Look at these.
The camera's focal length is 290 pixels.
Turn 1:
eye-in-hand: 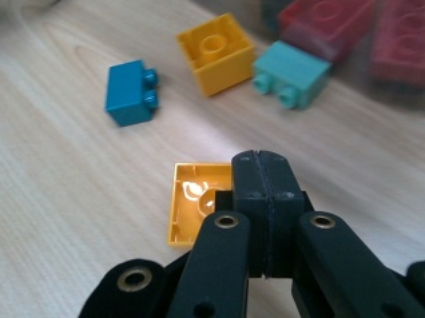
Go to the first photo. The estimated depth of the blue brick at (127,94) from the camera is 148 millimeters.
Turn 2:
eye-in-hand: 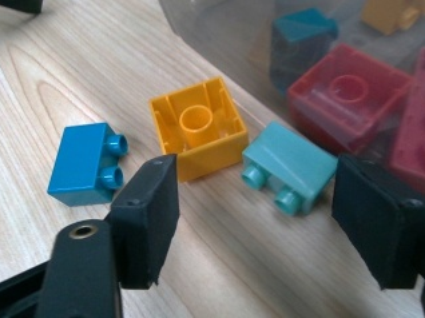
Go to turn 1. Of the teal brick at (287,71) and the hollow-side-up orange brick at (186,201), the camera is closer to the hollow-side-up orange brick.
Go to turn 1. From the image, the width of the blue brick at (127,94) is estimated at 26 millimeters.
